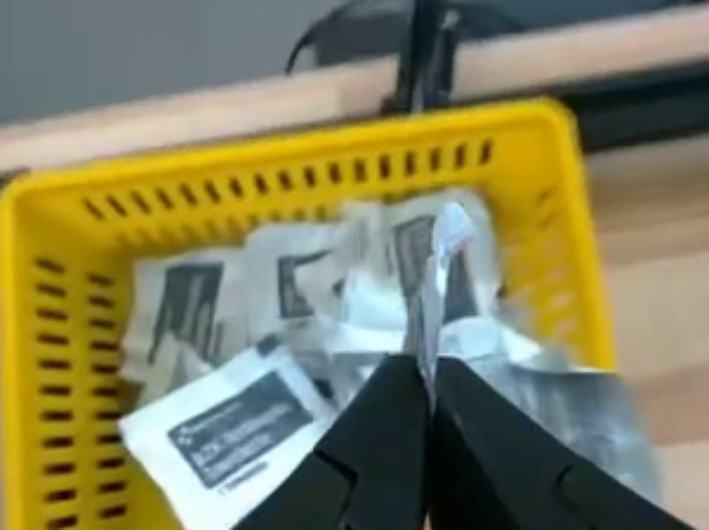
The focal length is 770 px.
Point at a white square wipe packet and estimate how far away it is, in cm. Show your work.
Pixel: (222, 436)
Edges: (159, 486), (311, 384)
Apparent size = √((311 − 159)² + (486 − 384)²) = 183 px
Actual size ≈ 4.6 cm
Distance from the camera = focal length × actual size ÷ apparent size = 770 × 4.6 ÷ 183 = 19.4 cm
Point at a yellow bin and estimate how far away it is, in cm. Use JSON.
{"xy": [93, 217], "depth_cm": 21.7}
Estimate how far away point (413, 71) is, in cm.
22.1
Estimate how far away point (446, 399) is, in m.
0.090
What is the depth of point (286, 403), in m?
0.203
